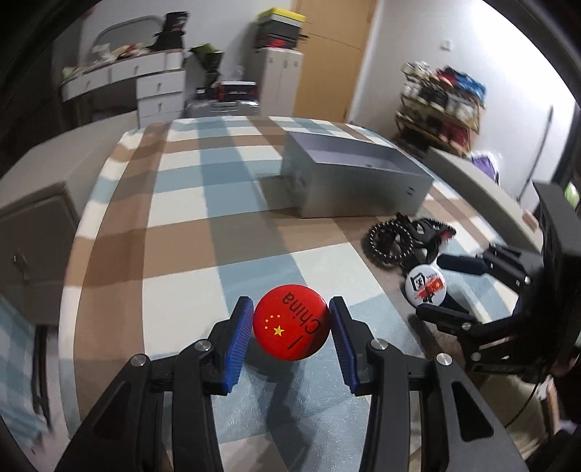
Input: How much more depth does the point at (191, 212) have than the round white badge near (425, 283)? Answer in m.
Output: by 0.036 m
Input: Which of the table near (181, 203) and the point at (131, 135) is at the greater distance from the camera?
Output: The point at (131, 135) is further away.
Input: So how far is the point at (231, 154) from the point at (113, 218)? Answer in m.
Output: About 0.205 m, straight-line.
